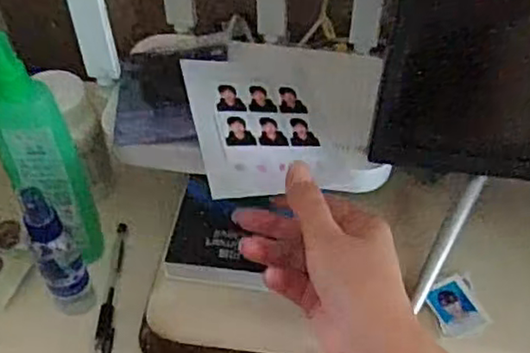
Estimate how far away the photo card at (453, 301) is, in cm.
45.2
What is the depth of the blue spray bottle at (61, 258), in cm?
46.4
